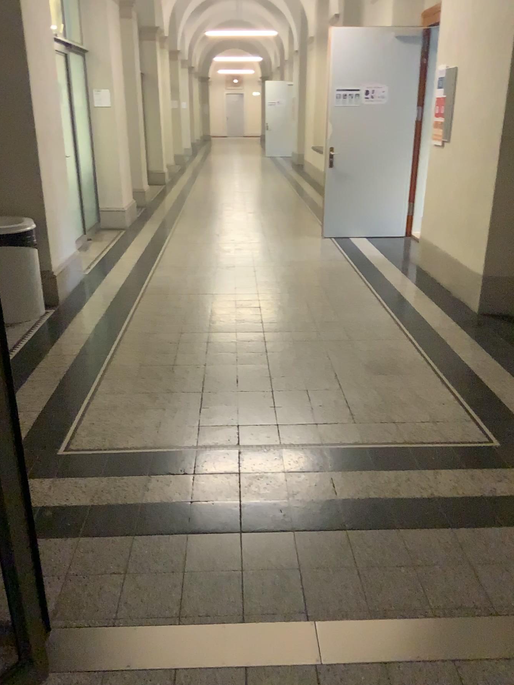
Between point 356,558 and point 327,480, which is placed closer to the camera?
point 356,558

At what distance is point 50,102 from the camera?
4.72 meters

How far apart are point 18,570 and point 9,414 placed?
45cm

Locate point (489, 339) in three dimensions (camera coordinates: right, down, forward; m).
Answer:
(1.63, -0.02, 4.29)

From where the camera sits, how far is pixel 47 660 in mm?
1776

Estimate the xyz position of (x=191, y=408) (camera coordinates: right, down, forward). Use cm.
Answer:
(-35, 35, 327)

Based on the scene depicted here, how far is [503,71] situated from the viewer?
4.28 meters

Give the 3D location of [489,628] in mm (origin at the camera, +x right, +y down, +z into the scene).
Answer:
(711, 874, 1884)

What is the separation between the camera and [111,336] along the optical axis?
4.30m

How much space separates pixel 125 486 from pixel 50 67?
3593mm

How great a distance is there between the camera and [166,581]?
207 cm

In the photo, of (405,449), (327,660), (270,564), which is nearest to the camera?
(327,660)

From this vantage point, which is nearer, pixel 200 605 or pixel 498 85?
pixel 200 605

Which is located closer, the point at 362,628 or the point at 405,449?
the point at 362,628

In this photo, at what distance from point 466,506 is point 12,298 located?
188cm

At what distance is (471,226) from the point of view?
4.92m

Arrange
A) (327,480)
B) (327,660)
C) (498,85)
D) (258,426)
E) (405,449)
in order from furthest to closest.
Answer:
(498,85) → (258,426) → (405,449) → (327,480) → (327,660)

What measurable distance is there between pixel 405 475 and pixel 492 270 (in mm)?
2507

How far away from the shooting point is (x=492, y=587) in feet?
6.72

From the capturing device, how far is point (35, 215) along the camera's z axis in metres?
4.71

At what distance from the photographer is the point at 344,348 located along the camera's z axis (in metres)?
4.09

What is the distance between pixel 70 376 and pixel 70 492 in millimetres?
1216

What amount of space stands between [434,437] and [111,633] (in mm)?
1773
